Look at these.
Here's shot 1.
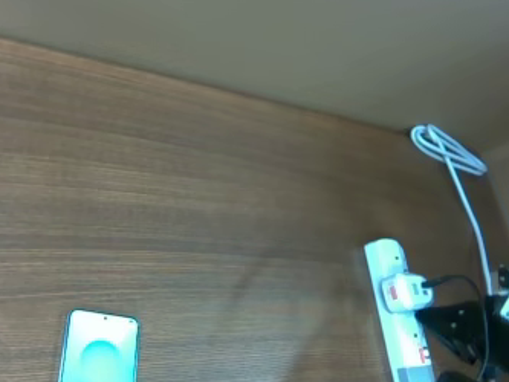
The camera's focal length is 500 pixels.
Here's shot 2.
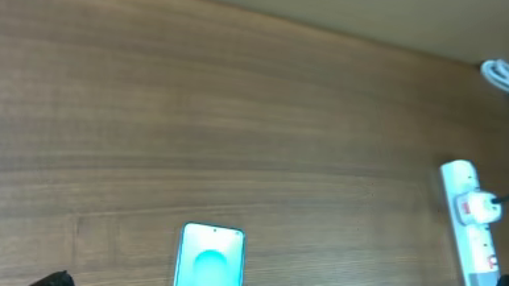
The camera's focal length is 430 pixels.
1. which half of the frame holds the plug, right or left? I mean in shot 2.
right
